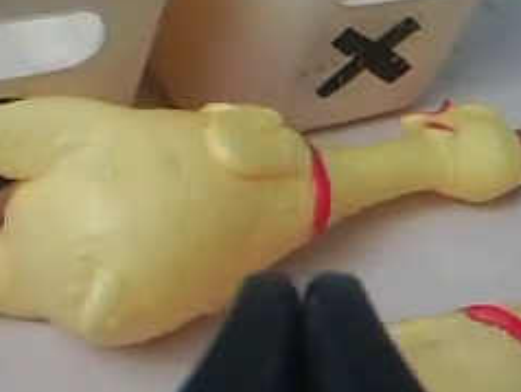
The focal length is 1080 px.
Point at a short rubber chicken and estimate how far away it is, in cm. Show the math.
Position in the image: (143, 211)
Edge pixels: (108, 345), (112, 106)
Size in pixels = sqrt((112 - 108)**2 + (345 - 106)**2) = 239 px
True size ~ 8.3 cm
Depth = focal length * true size / size in pixels = 1080 * 8.3 / 239 = 37.5 cm
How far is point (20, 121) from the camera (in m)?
0.374
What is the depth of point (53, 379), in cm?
39.4
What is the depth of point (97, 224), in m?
0.364
